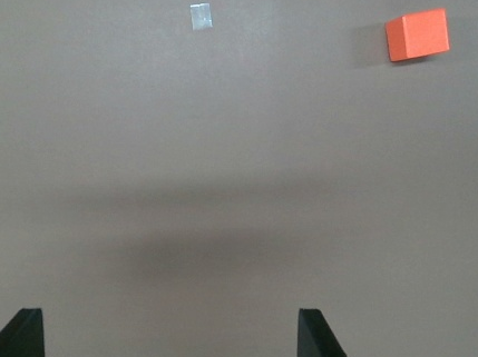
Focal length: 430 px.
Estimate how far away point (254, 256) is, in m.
0.573
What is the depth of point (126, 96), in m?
0.545
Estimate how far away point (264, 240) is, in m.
0.570
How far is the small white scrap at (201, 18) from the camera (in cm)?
52.9
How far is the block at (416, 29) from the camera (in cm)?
48.9
